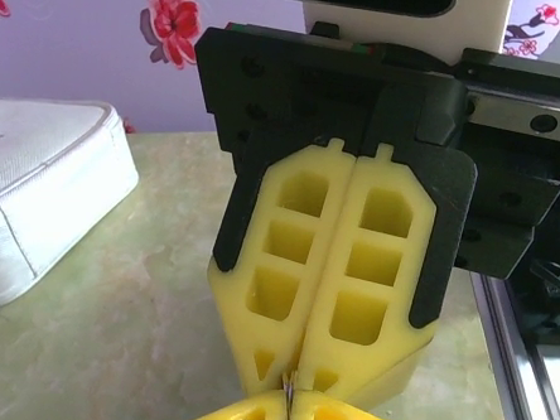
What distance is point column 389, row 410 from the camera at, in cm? Approximately 31.6 centimeters.
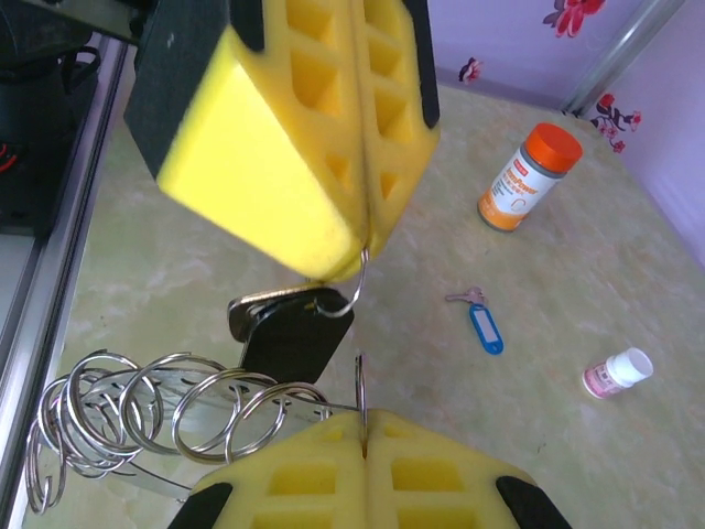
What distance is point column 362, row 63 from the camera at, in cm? Approximately 8.1 centimeters.
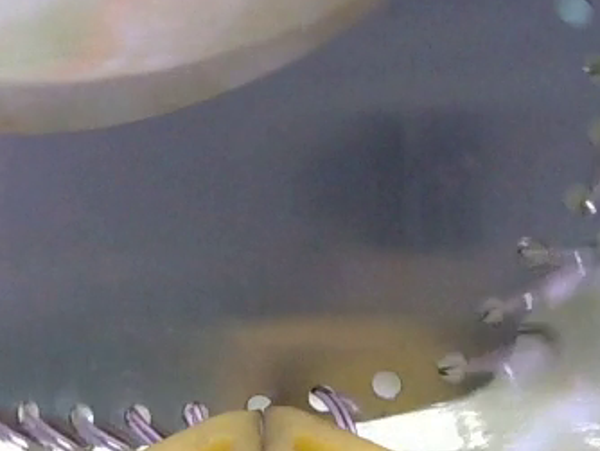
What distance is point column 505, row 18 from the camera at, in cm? Approximately 11.2 centimeters.
